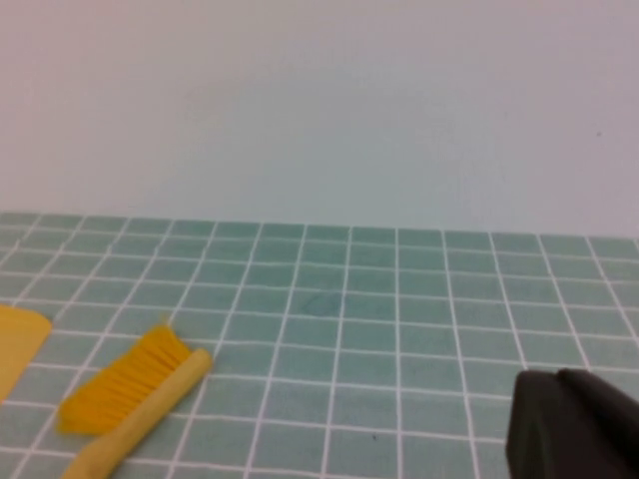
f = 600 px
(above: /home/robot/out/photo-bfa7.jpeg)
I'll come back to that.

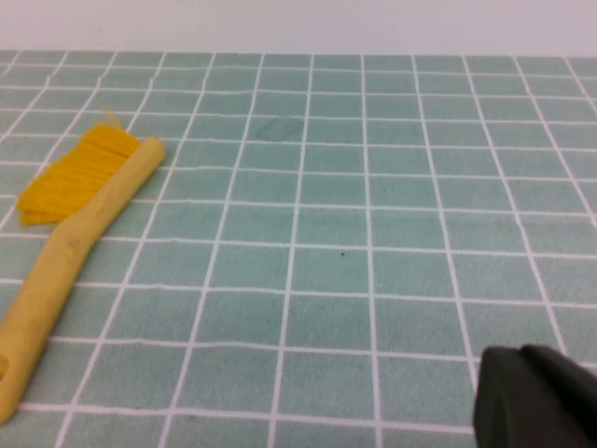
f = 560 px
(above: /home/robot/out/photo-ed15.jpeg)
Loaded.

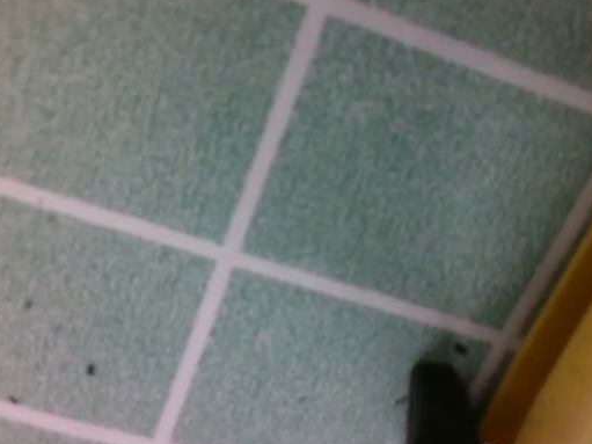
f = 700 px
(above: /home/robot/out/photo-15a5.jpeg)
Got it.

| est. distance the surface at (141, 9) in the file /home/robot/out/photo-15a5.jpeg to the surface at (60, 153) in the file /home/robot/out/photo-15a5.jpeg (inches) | 1 |
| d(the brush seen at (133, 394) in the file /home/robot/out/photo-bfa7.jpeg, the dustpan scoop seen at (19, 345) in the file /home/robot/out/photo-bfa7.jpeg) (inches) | 5 |
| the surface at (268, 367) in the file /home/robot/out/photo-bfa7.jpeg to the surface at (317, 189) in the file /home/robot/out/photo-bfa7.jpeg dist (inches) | 8 |
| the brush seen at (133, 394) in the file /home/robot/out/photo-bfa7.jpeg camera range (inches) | 17 |
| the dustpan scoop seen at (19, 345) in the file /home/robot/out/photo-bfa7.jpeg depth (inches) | 19 |
